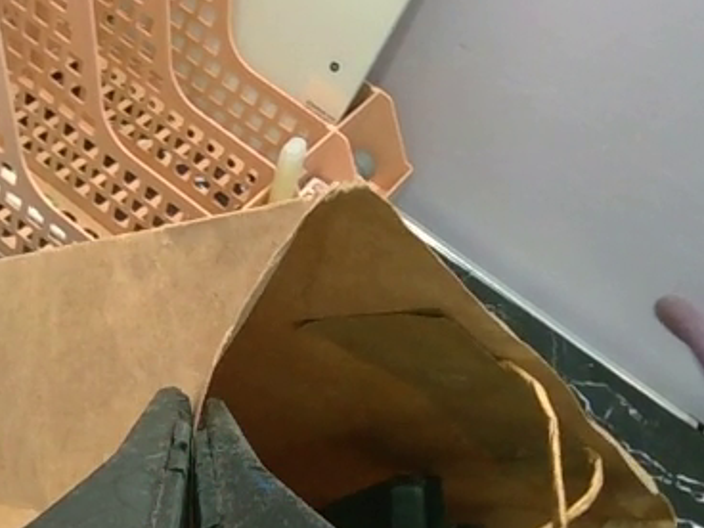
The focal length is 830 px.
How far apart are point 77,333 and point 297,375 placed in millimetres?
87

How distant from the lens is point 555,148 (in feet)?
2.416

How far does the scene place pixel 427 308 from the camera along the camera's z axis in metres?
0.210

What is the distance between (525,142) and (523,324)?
159 mm

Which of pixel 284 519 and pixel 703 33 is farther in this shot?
pixel 703 33

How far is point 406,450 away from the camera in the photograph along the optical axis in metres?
0.282

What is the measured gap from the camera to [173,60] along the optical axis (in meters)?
0.740

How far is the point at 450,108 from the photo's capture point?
0.756 meters

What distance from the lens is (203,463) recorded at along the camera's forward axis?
10.4 cm

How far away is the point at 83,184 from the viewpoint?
66.1 centimetres

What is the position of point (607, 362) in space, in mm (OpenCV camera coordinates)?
(223, 90, 786)

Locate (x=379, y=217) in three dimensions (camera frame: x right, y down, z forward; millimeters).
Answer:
(5, -9, 170)

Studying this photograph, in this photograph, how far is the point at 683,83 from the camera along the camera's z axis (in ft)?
2.187

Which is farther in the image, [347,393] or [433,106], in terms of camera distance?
[433,106]

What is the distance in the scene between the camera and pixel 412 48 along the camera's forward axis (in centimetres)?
74.0

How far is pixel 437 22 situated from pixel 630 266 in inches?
10.61

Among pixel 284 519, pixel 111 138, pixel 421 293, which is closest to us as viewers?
pixel 284 519

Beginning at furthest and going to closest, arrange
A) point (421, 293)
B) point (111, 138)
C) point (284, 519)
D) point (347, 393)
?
point (111, 138)
point (347, 393)
point (421, 293)
point (284, 519)

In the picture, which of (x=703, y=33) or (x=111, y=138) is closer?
(x=703, y=33)

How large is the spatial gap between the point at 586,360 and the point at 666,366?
75 millimetres

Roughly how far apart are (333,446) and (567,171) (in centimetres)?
52.2

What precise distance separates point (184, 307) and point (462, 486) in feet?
0.581

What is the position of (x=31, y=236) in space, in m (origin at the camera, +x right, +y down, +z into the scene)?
(-0.234, -0.021, 0.578)
